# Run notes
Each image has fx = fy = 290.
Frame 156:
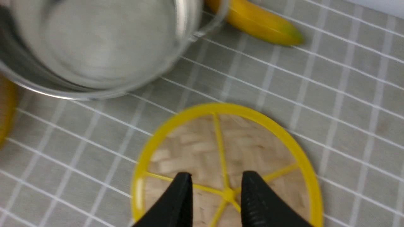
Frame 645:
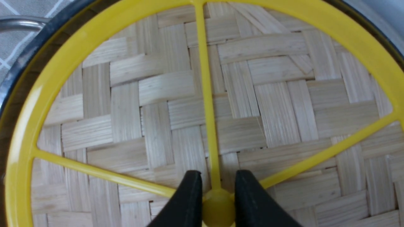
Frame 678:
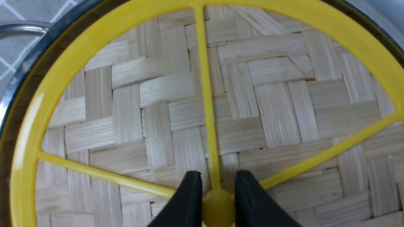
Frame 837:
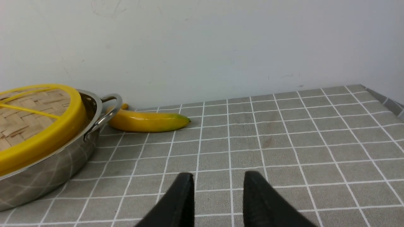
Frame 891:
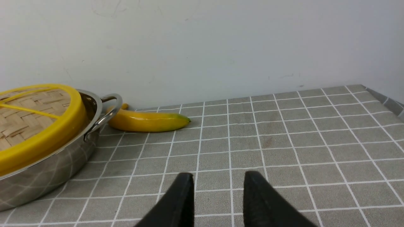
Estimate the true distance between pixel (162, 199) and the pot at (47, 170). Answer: 33.8 centimetres
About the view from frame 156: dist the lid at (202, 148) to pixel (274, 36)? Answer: 18.3 centimetres
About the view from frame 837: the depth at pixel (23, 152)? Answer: 35.6 centimetres
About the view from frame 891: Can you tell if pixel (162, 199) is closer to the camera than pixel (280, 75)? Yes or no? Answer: Yes
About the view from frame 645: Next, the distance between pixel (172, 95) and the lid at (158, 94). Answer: 0.8 centimetres
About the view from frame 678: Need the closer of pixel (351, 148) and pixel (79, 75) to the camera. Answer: Pixel (351, 148)
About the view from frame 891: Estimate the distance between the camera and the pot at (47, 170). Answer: 36.9 centimetres
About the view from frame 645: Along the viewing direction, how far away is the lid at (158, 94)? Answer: 14.6 centimetres
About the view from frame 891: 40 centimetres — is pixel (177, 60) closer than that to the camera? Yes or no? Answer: No
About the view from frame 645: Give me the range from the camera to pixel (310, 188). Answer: 12.8 centimetres
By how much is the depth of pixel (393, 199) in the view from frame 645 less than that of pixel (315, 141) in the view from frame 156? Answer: 23.9 centimetres
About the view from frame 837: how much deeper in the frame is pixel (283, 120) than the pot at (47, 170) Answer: 11.4 centimetres
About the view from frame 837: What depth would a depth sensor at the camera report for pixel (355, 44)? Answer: 51.4 centimetres
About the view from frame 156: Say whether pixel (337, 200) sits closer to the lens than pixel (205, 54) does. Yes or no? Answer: Yes
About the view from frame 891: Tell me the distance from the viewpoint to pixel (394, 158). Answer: 36.6 centimetres
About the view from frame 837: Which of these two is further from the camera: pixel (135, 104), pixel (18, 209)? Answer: Pixel (135, 104)
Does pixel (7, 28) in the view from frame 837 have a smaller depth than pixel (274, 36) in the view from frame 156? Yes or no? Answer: No
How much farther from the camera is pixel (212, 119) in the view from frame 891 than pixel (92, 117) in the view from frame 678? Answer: 37.2 centimetres
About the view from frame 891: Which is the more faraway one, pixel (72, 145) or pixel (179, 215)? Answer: Pixel (72, 145)
